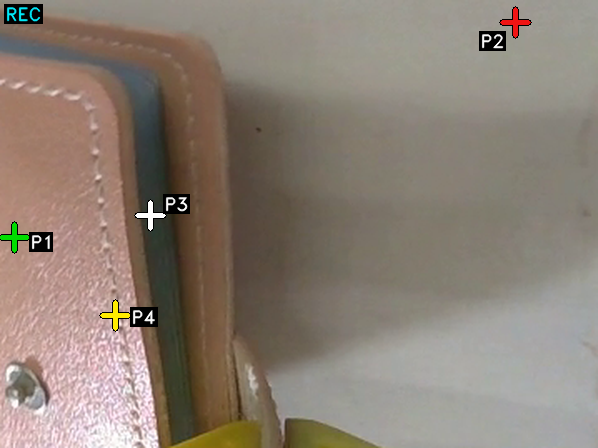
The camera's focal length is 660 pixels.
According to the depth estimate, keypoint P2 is 89 mm from the camera.
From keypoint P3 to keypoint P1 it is 25 mm.
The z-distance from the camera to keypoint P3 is 85 mm.
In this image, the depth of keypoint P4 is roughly 90 mm.
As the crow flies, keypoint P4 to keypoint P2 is 68 mm.
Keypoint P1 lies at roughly 95 mm from the camera.
